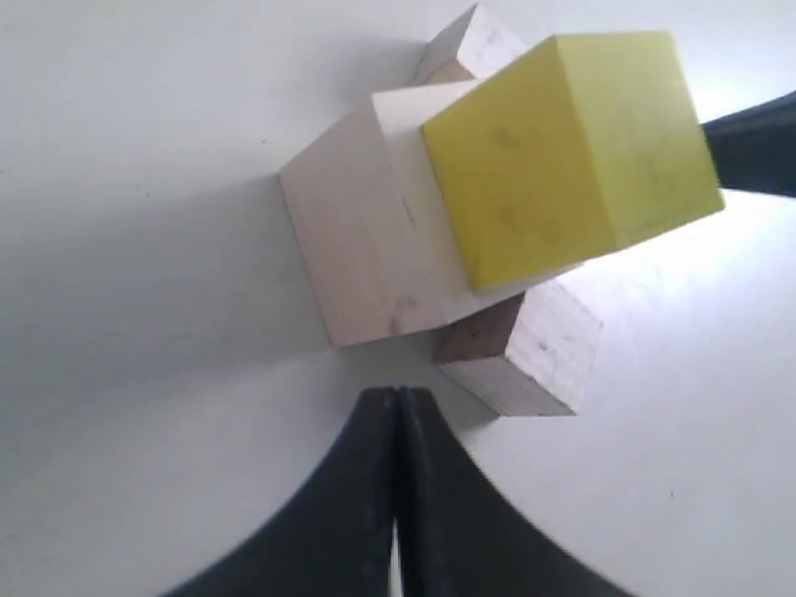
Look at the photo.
If a sideways scanning beam hits the largest pale wood cube at <363, 198> after the yellow cube at <573, 156>, is it travelling toward the left or right?
[A] right
[B] left
B
Dragging a cursor across the photo from the left edge to the right edge, which would it pass first, the largest pale wood cube at <363, 198> or the yellow cube at <573, 156>?
[A] the yellow cube
[B] the largest pale wood cube
B
